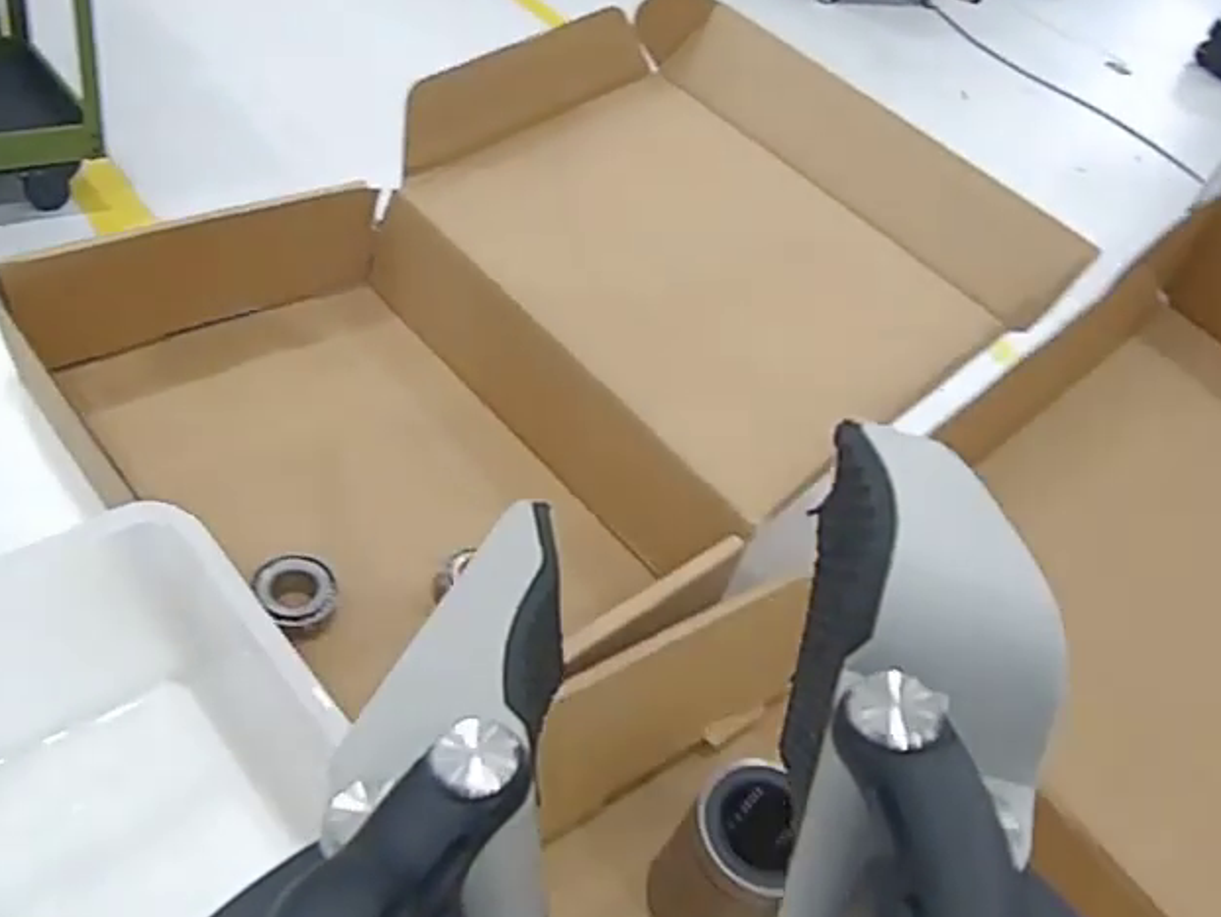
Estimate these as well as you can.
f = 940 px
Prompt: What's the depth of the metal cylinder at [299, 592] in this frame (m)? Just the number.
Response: 0.425

